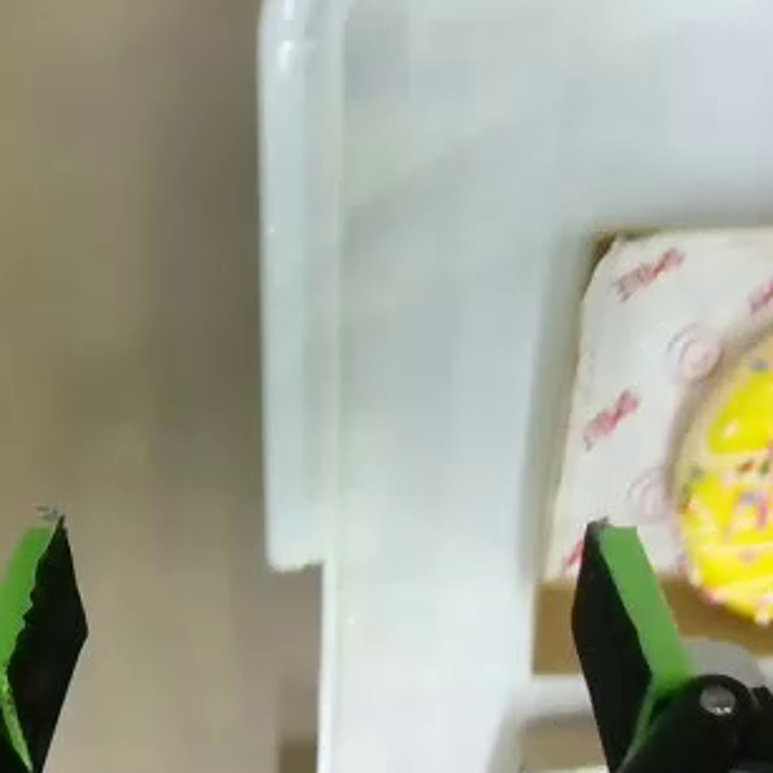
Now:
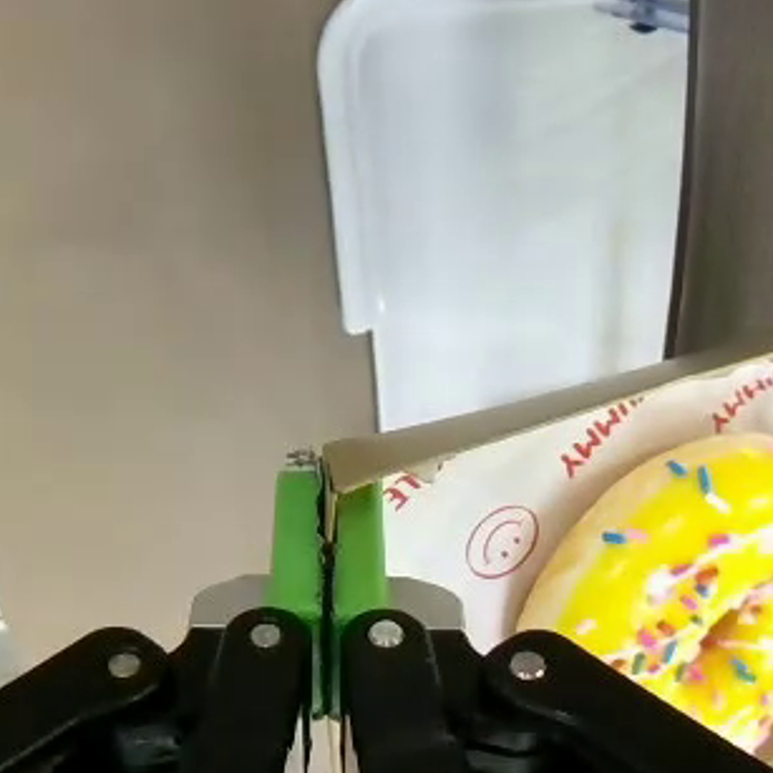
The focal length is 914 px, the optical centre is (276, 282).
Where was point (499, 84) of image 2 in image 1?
[650, 118]
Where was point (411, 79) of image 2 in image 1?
[474, 82]
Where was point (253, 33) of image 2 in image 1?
out of view
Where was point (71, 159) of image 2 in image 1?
out of view
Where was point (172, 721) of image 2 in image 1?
on the gripper
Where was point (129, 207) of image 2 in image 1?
out of view
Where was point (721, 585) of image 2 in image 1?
moved
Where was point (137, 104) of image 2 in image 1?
out of view
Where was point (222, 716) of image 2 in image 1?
on the gripper
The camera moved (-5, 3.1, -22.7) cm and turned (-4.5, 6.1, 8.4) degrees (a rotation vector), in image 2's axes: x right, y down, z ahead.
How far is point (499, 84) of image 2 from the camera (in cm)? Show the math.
Same point in image 1: (650, 118)
Lens distortion: too large to triangulate
Depth by eye ≈ 44.5 cm
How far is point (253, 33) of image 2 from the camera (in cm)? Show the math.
Same point in image 1: out of view, so can't triangulate
Depth by eye ≈ 43.1 cm
